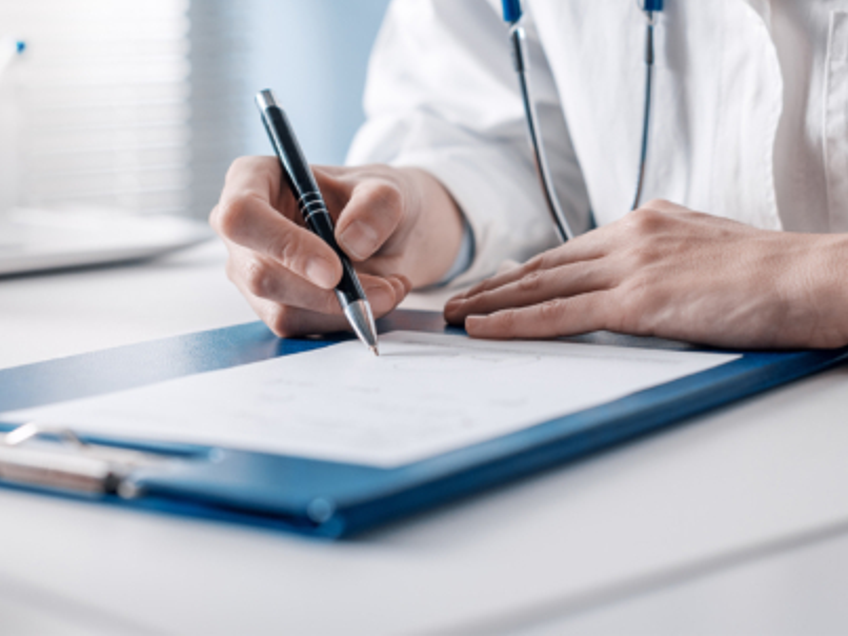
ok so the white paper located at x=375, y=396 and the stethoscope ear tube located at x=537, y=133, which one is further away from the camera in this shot The stethoscope ear tube.
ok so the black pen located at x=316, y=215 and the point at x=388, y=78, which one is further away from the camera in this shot The point at x=388, y=78.
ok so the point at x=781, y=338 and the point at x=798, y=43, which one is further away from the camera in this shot The point at x=798, y=43.
